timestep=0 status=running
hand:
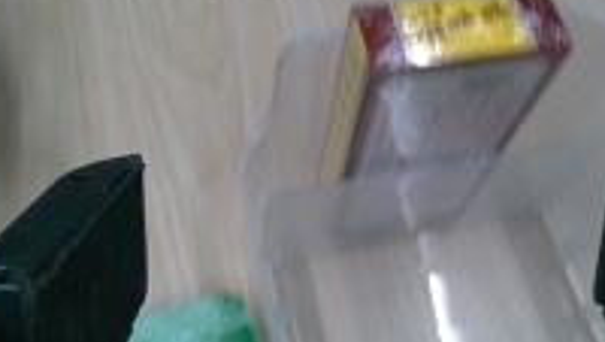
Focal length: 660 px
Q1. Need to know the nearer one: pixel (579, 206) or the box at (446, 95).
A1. box at (446, 95)

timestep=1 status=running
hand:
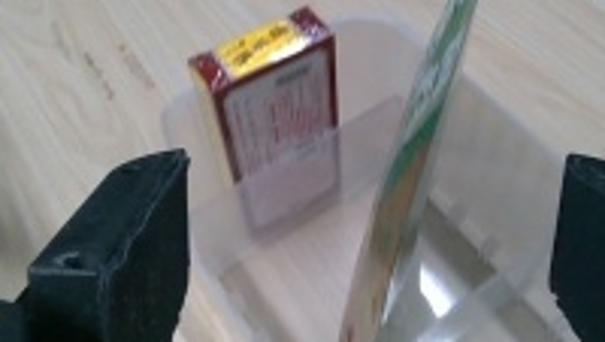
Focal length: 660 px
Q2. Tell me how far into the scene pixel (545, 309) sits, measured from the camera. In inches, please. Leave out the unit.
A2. 12.9

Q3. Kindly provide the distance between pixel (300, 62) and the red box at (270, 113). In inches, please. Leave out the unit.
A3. 1.1

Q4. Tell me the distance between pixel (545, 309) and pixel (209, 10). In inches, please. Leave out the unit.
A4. 12.0

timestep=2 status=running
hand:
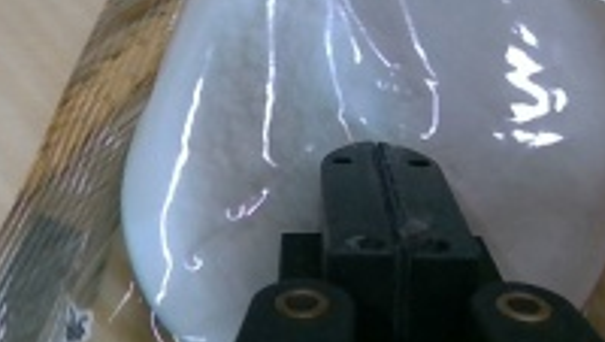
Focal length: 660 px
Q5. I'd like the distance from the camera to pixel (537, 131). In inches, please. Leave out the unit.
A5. 4.7

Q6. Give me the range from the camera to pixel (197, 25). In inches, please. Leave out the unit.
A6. 4.7

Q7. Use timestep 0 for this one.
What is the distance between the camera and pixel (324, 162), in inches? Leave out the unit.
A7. 9.4

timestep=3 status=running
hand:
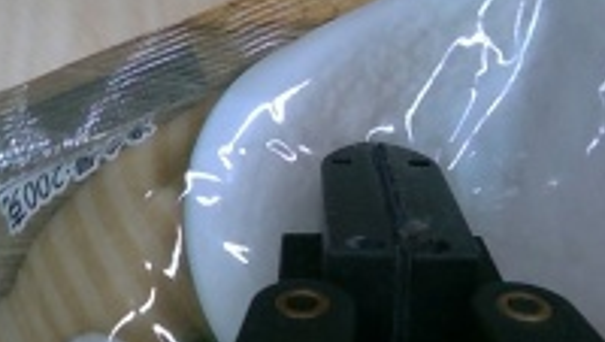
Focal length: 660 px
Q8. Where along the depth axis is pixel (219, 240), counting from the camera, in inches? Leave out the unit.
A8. 4.1

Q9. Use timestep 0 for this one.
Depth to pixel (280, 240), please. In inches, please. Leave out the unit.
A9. 9.9

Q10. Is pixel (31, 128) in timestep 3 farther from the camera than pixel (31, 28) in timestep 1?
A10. no

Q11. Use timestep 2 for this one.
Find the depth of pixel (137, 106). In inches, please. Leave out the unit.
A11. 4.5

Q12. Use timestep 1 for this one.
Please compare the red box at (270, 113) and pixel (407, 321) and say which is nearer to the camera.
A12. red box at (270, 113)

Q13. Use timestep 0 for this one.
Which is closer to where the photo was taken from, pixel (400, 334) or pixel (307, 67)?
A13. pixel (307, 67)

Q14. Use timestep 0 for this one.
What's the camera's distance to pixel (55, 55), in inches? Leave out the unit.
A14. 12.4

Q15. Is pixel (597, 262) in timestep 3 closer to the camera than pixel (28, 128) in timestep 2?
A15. yes

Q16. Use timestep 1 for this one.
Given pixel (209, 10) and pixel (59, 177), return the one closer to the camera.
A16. pixel (59, 177)

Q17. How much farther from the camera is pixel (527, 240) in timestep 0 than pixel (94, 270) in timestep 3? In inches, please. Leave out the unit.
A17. 7.3

